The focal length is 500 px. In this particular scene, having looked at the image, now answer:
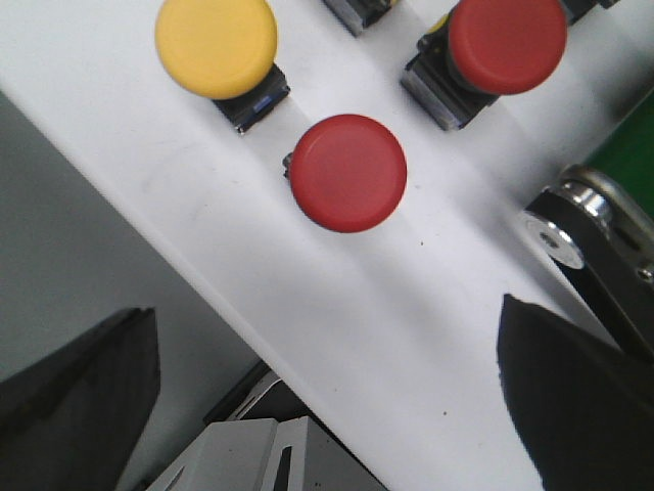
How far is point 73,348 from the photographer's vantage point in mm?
79

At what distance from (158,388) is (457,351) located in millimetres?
169

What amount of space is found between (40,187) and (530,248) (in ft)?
3.15

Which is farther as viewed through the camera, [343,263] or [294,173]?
[343,263]

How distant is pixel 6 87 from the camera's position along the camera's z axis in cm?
22.6

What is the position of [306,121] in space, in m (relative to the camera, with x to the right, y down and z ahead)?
(-0.010, -0.047, 0.233)

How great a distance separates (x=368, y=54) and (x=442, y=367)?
0.496 feet

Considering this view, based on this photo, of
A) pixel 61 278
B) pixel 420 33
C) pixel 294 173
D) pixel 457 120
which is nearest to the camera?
pixel 294 173

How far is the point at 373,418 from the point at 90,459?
0.590 feet

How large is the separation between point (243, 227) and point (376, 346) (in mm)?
84

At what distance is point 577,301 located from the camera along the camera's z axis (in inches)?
9.54

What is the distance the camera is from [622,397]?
0.07 metres

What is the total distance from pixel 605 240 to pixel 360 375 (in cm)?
12.2

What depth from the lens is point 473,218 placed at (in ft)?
0.78

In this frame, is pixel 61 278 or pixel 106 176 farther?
pixel 61 278

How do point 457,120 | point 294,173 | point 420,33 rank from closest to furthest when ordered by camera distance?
point 294,173 → point 457,120 → point 420,33

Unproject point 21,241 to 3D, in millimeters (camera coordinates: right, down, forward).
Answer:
(-578, 36, 955)

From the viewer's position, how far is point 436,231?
23.8cm

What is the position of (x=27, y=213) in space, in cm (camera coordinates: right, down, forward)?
(-56.7, -1.8, 95.4)

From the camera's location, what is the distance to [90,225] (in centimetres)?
96.3

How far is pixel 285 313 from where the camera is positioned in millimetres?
234

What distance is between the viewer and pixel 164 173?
0.752 ft
